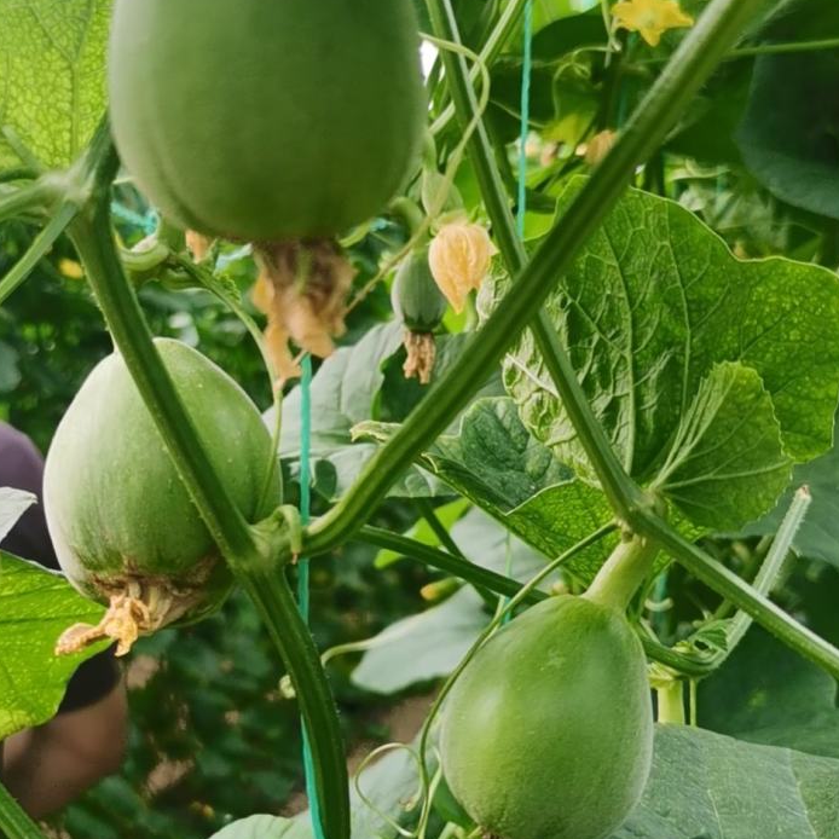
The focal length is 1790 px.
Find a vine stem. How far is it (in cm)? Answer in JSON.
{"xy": [224, 522], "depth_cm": 40.5}
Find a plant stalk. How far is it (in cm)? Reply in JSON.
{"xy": [563, 236], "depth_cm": 35.9}
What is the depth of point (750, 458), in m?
0.490
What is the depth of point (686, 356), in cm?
50.9
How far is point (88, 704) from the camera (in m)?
1.011
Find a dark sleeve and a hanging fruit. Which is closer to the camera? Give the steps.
Dark sleeve: at (45, 555), depth ≈ 94.8 cm
Hanging fruit: at (268, 29), depth ≈ 30.4 cm
Compare the depths: 30.4 < 94.8
Closer to the camera: hanging fruit
